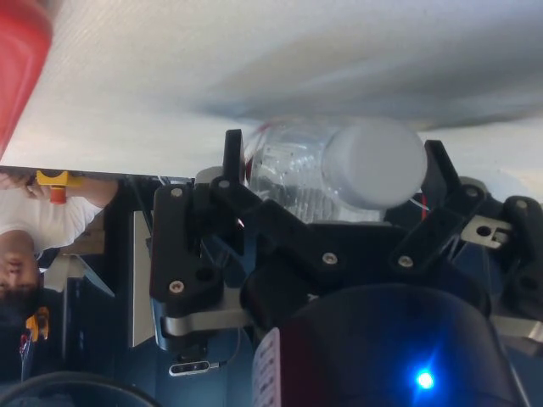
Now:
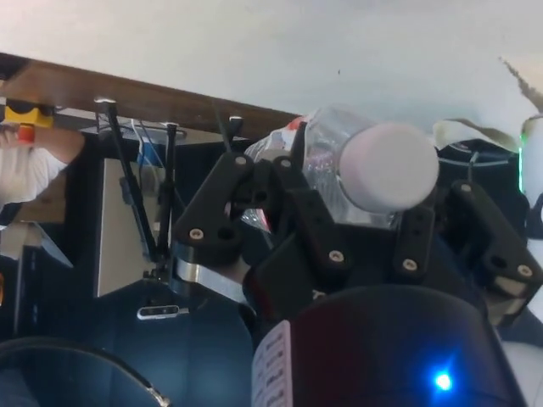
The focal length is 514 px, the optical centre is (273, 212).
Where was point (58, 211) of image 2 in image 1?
[98, 243]
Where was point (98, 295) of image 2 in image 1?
[133, 344]
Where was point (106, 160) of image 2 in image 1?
[135, 213]
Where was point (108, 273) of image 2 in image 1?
[141, 322]
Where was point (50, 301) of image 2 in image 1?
[94, 329]
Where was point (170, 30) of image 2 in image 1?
[170, 161]
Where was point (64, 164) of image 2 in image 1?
[99, 208]
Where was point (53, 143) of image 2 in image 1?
[87, 191]
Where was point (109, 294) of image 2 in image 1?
[143, 342]
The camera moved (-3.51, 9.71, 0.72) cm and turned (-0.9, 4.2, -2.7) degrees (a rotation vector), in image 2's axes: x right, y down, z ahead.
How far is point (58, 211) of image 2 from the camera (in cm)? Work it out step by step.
Match in image 1: (98, 243)
Lens distortion: small
Without the rotation = (98, 243) rotated by (0.9, -4.2, 2.7) degrees = (54, 226)
Disparity in y = 226 - 211 = 15 px
Pixels from centre = 226 - 212 = 14 px
Depth = (focal length × move down - pixels from centre × move ahead) / disparity = (514 × 9.71 - 14 × 0.72) / 15 = (4990.94 - 10.08) / 15 = 4980.86 / 15 = 332.1 cm
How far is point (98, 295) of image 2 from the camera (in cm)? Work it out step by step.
Match in image 1: (133, 344)
Lens distortion: small
Without the rotation = (133, 344) rotated by (0.9, -4.2, 2.7) degrees = (86, 331)
Disparity in y = 331 - 295 = 36 px
Pixels from centre = 331 - 212 = 119 px
Depth = (focal length × move down - pixels from centre × move ahead) / disparity = (514 × 9.71 - 119 × 0.72) / 36 = (4990.94 - 85.68) / 36 = 4905.26 / 36 = 136.3 cm
